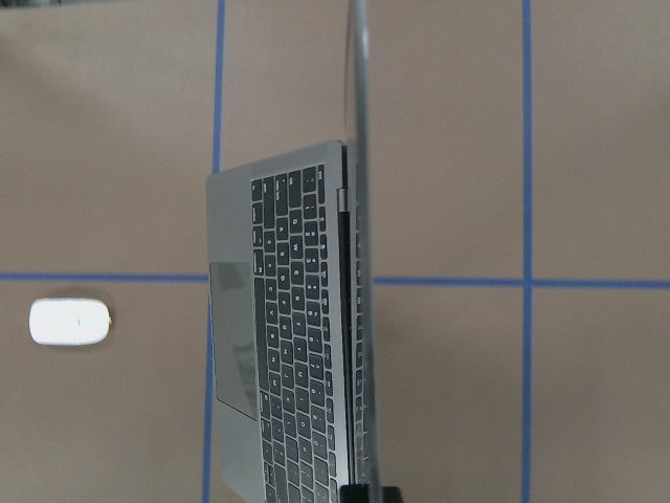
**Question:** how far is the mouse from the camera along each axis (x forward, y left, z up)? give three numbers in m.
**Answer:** (0.661, 0.360, -0.094)

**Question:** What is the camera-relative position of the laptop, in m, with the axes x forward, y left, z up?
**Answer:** (0.305, 0.032, -0.046)

